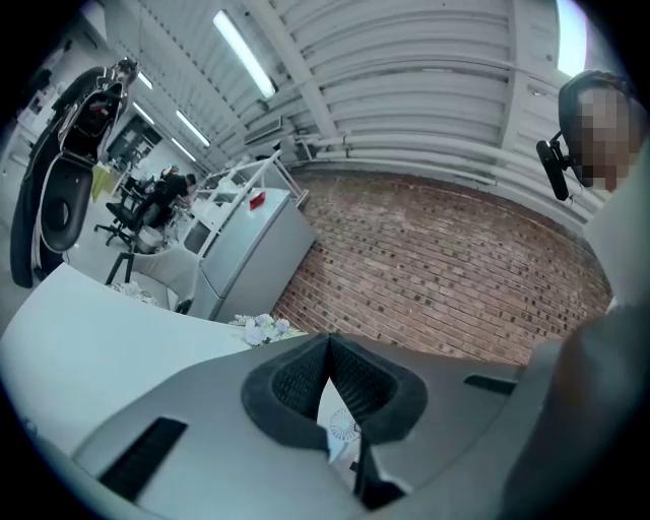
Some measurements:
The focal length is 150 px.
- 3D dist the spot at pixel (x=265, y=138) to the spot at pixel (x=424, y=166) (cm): 246.9
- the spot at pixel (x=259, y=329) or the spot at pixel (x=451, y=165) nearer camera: spot at pixel (x=259, y=329)
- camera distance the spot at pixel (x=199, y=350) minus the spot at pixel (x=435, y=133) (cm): -89.1
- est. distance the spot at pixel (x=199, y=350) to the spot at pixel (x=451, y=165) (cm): 203.2
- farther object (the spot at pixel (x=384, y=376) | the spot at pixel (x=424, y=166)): spot at pixel (x=424, y=166)
